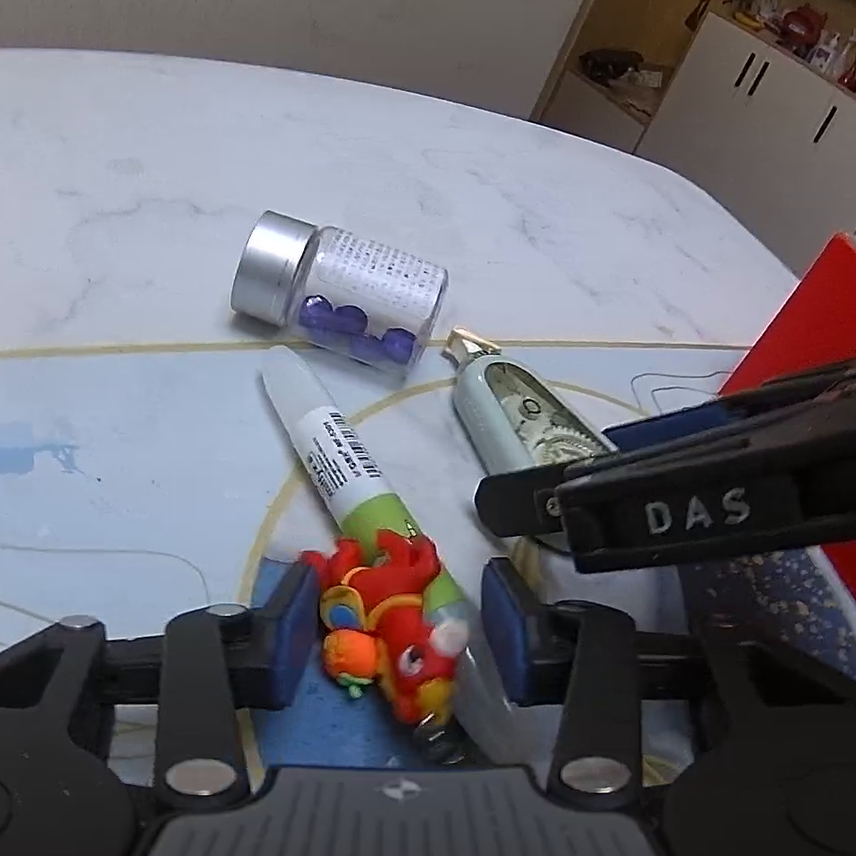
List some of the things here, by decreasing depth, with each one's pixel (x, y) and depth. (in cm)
- white cabinet: [579, 108]; 270.9 cm
- white green tube: [352, 485]; 18.0 cm

